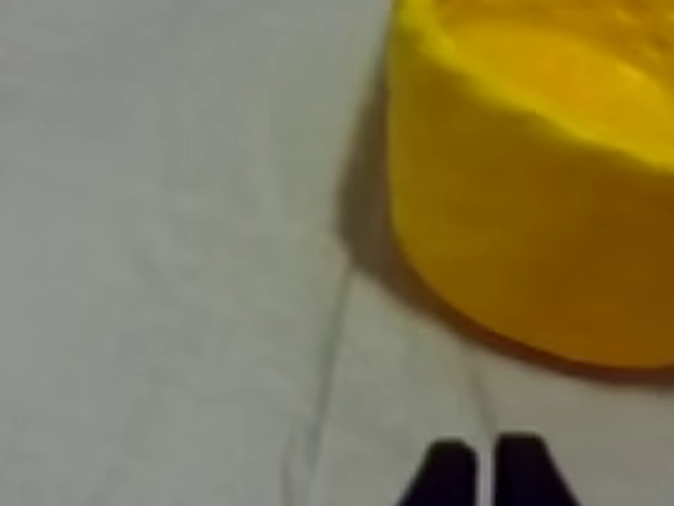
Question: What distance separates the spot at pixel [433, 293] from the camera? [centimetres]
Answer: 30.6 cm.

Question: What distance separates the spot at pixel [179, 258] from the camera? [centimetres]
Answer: 29.8 cm.

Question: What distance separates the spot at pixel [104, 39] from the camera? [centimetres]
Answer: 36.0 cm.

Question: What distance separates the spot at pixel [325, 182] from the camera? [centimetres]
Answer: 32.9 cm.

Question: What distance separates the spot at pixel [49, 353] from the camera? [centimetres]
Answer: 26.8 cm.

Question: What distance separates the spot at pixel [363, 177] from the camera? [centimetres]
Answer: 33.5 cm.

